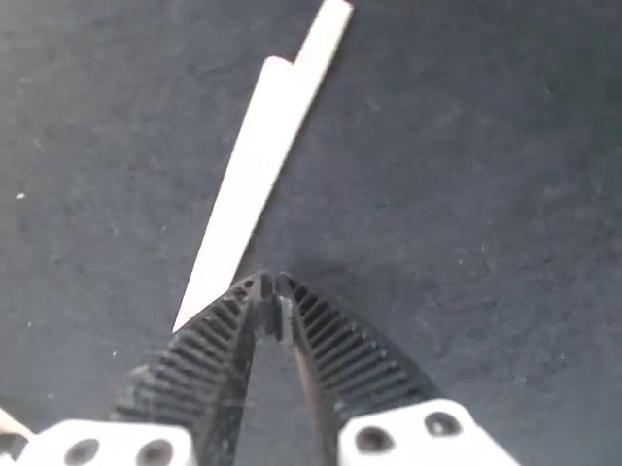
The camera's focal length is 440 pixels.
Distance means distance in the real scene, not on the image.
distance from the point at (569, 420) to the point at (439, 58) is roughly 13.7 centimeters
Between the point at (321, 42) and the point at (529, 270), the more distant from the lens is the point at (529, 270).
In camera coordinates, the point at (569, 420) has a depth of 15.7 centimeters.
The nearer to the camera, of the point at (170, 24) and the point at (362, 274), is the point at (170, 24).
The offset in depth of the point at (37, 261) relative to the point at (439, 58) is 3.5 centimeters.
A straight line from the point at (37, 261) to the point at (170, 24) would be 8.5 centimeters long.
